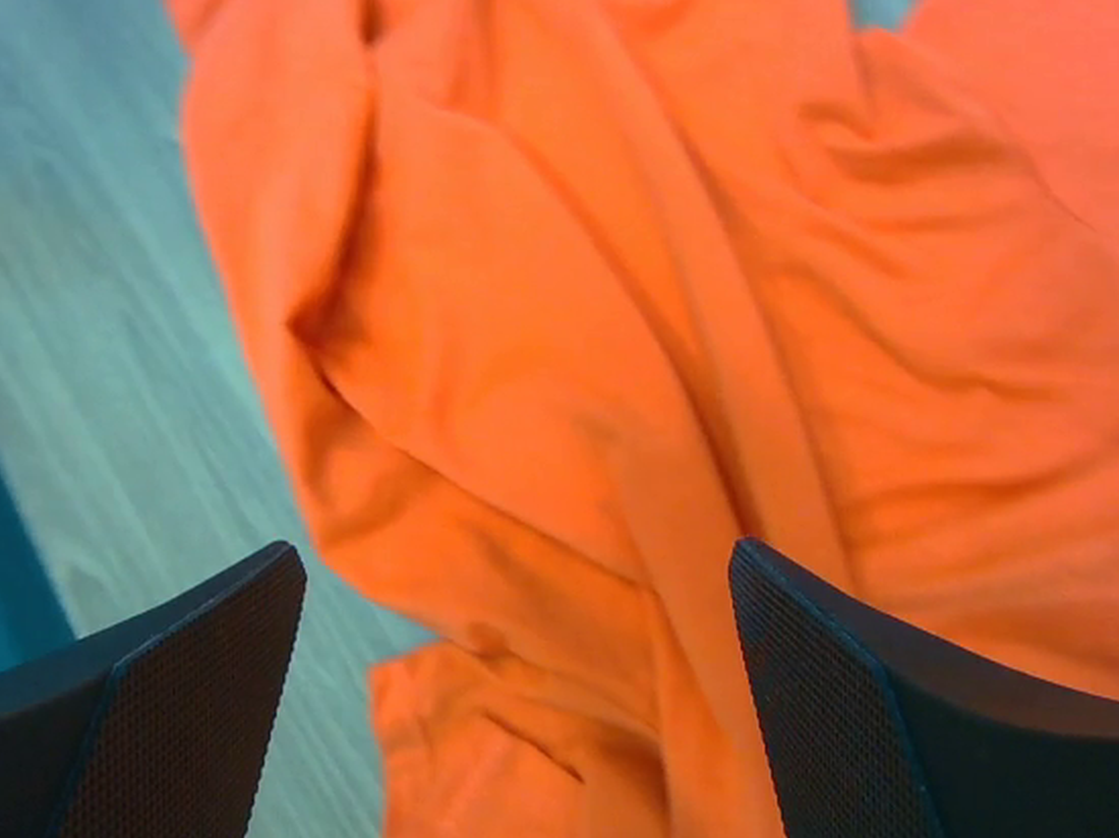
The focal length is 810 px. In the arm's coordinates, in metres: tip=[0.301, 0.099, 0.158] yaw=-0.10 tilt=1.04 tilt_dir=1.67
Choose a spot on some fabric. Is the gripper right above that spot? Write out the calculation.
Fabric: at (625, 269)
Where the gripper would land: (650, 562)
Gap right in the picture ≈ -0.009 m
Gap up in the picture ≈ 0.107 m
Picture right, in the arm's axes = (cos(yaw), sin(yaw)) = (cos(-0.10), sin(-0.10)) = (0.995, -0.100)
Picture up, in the arm's axes = (-sin(yaw), cos(yaw)) = (0.100, 0.995)
Move = gap right * picture right + gap up * picture up = -0.009 * (0.995, -0.100) + 0.107 * (0.100, 0.995) = (0.002, 0.107) m
Target = tip + move = (0.301, 0.099) + (0.002, 0.107) = (0.303, 0.206) m
Length of the move = sqrt(0.002^2 + 0.107^2) = 0.107 m
Lined up (within 0.02 m)? 0.107 >= 0.02, so no
